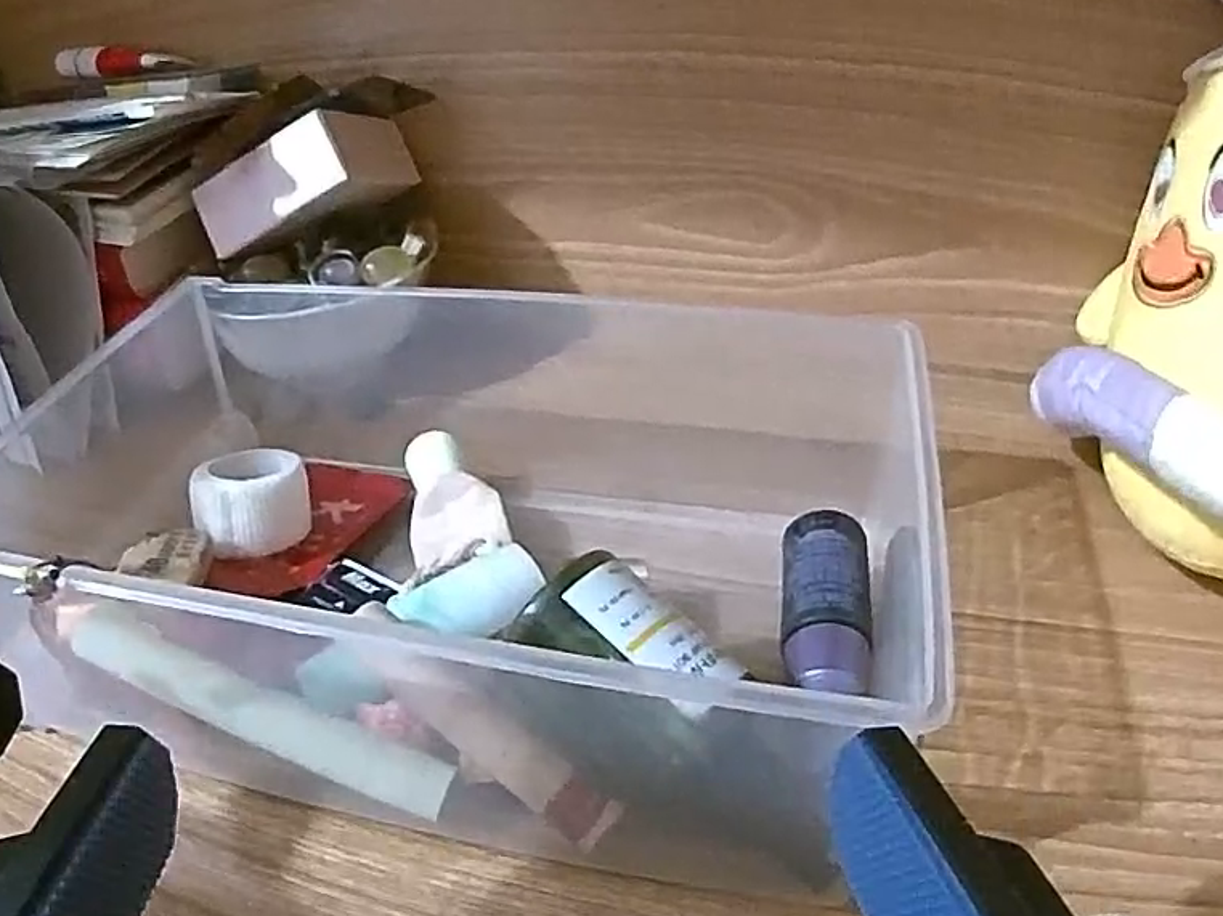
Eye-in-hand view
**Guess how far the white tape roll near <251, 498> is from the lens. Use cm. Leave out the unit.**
30.2

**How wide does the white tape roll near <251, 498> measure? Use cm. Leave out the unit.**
3.8

